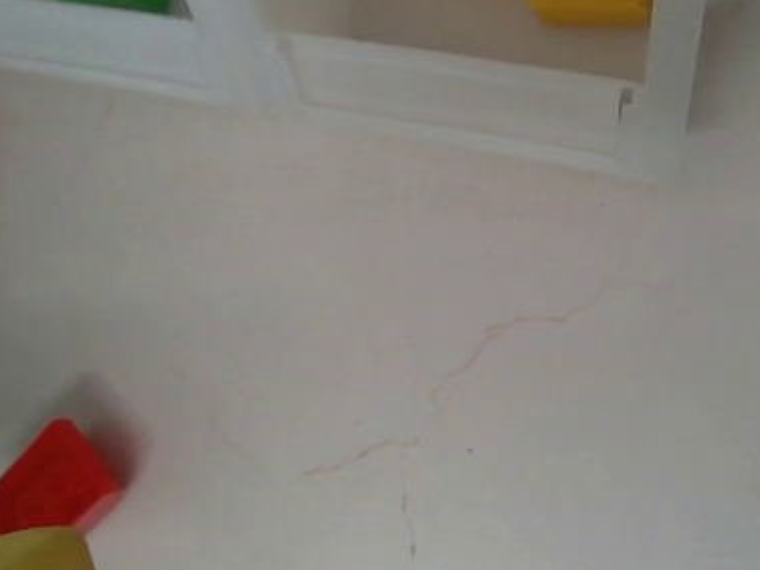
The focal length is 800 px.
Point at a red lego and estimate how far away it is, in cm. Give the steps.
Pixel: (61, 484)
Edge pixels: (17, 460), (86, 528)
Apparent span = √((86 - 17)² + (528 - 460)²) = 97 px
Real span ≈ 3.4 cm
Depth = focal length × real span / apparent span = 800 × 3.4 / 97 = 28.0 cm
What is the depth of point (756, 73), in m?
0.221
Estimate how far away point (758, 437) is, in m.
0.223
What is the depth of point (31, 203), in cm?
29.6
